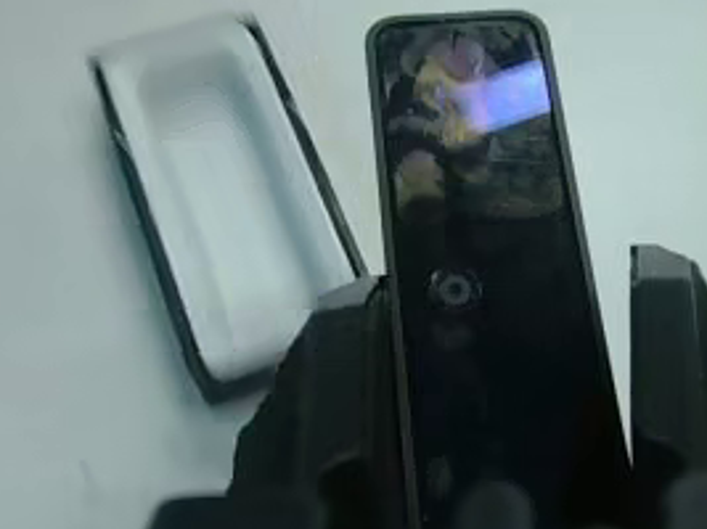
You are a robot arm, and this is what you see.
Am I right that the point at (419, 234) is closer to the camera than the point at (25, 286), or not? yes
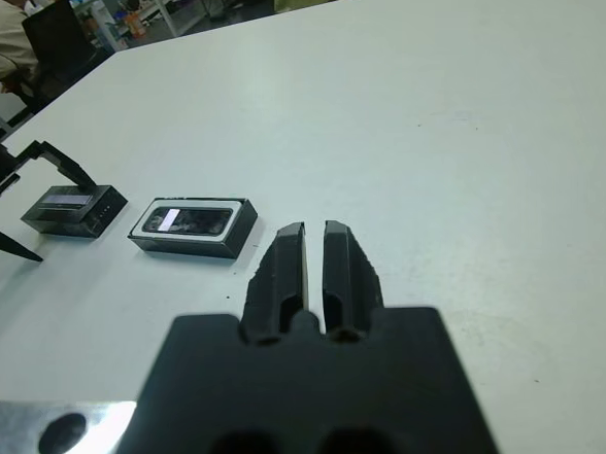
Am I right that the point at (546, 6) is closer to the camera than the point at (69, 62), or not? yes
